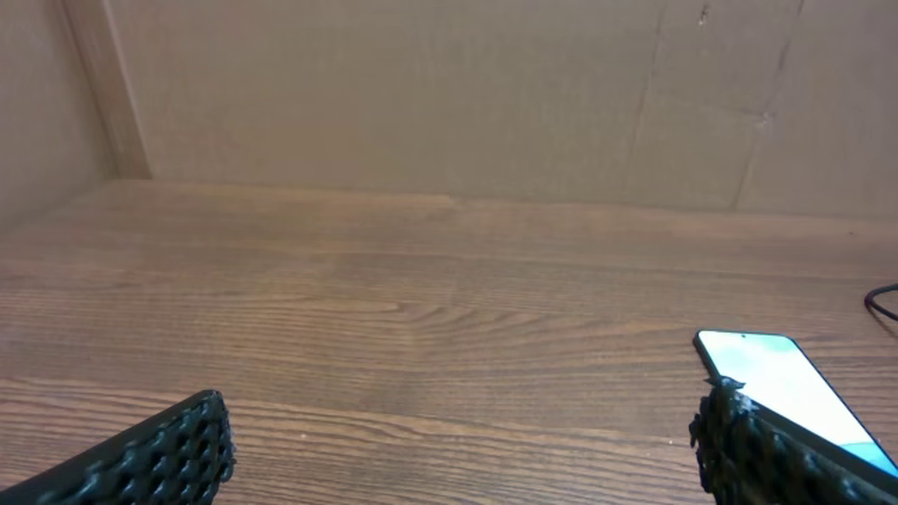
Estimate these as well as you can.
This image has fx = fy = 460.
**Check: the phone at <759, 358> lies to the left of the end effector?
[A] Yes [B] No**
[B] No

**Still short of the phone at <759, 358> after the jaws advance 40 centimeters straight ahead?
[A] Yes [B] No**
[B] No

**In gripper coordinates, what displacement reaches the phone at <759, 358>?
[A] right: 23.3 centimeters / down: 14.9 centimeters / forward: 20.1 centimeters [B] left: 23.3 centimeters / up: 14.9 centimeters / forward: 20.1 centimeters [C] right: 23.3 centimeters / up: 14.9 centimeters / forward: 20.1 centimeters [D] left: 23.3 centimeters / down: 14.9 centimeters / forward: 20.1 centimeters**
[A] right: 23.3 centimeters / down: 14.9 centimeters / forward: 20.1 centimeters

